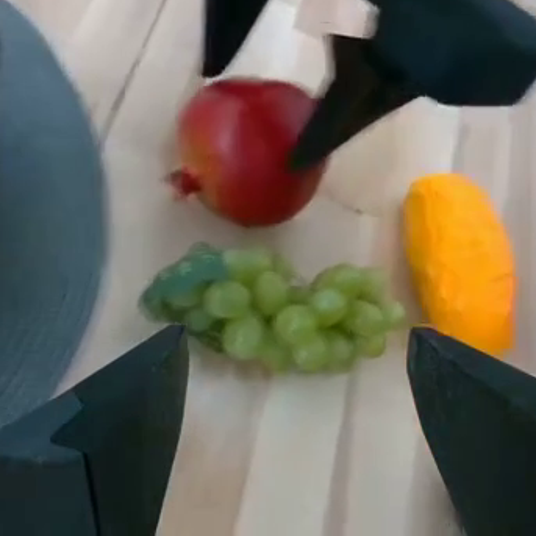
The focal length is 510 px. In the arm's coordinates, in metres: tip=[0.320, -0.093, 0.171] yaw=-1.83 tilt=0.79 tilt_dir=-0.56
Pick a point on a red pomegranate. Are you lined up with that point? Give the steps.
Red pomegranate: pixel (247, 149)
Where the gripper would land, going straight down: (183, 421)
Gap right in the image: about 0.013 m
Gap up in the image: about 0.117 m
Image right, in the arm's axes = (cos(yaw), sin(yaw)) = (cos(-1.83), sin(-1.83)) = (-0.256, -0.967)
Image up, in the arm's axes = (-sin(yaw), cos(yaw)) = (0.967, -0.256)
Move = gap right * image right + gap up * image up = 0.013 * (-0.256, -0.967) + 0.117 * (0.967, -0.256) = (0.110, -0.043) m
Goal = tip + move = (0.320, -0.093) + (0.110, -0.043) = (0.430, -0.136) m
Distance to move = sqrt(0.110^2 + (-0.043)^2) = 0.118 m
Lined up (within 0.02 m)? 0.118 >= 0.02, so no
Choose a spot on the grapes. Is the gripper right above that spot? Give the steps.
Grapes: pixel (274, 305)
Where the gripper would land, going straight down: (183, 421)
Gap right in the image: about 0.032 m
Gap up in the image: about 0.048 m
Image right, in the arm's axes = (cos(yaw), sin(yaw)) = (cos(-1.83), sin(-1.83)) = (-0.256, -0.967)
Image up, in the arm's axes = (-sin(yaw), cos(yaw)) = (0.967, -0.256)
Move = gap right * image right + gap up * image up = 0.032 * (-0.256, -0.967) + 0.048 * (0.967, -0.256) = (0.038, -0.043) m
Goal = tip + move = (0.320, -0.093) + (0.038, -0.043) = (0.358, -0.136) m
Distance to move = sqrt(0.038^2 + (-0.043)^2) = 0.057 m
Lined up (within 0.02 m)? 0.057 >= 0.02, so no
